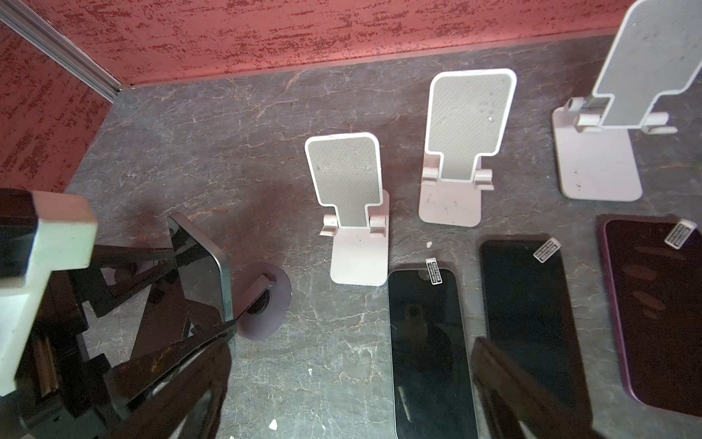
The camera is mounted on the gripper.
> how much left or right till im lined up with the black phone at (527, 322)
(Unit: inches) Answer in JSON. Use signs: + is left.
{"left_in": -6.7}
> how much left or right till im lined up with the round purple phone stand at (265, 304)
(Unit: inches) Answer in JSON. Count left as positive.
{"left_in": 3.7}
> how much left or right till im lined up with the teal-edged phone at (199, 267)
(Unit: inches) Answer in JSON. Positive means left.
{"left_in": 4.6}
